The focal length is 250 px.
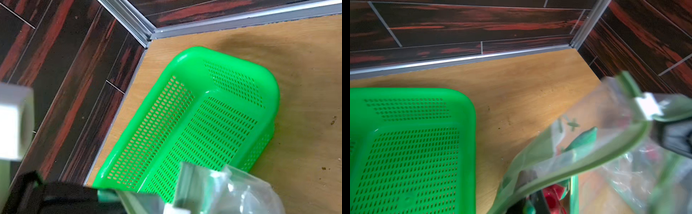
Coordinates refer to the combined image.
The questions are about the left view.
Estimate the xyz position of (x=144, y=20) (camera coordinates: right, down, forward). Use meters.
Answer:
(-0.084, -0.252, 0.847)

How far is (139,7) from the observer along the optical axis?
0.810 metres

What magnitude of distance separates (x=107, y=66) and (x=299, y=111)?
1.989ft

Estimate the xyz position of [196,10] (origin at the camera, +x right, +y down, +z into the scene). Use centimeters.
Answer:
(6.7, -23.1, 69.0)

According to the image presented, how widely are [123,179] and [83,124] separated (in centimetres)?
32.6

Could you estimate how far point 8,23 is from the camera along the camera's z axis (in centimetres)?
64.7

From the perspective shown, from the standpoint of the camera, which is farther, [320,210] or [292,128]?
[292,128]

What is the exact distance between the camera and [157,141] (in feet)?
1.762

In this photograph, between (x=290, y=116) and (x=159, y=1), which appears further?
(x=159, y=1)

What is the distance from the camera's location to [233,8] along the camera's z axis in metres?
0.619

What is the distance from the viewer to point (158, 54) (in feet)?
2.462

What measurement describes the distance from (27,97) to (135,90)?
609mm

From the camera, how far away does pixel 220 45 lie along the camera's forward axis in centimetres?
60.2

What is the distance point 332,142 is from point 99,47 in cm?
67.9

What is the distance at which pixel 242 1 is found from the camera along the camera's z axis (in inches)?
23.14

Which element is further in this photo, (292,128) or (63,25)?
(63,25)

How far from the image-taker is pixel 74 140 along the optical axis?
0.768 m
